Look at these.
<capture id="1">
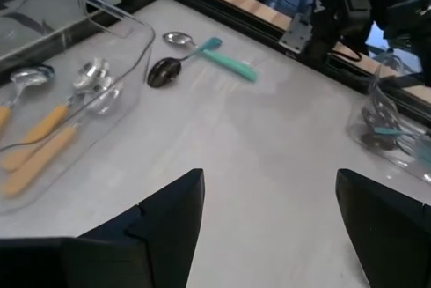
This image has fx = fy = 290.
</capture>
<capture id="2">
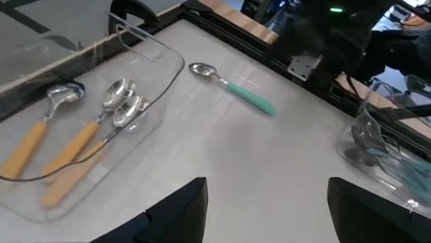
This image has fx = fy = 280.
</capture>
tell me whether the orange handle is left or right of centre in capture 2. left
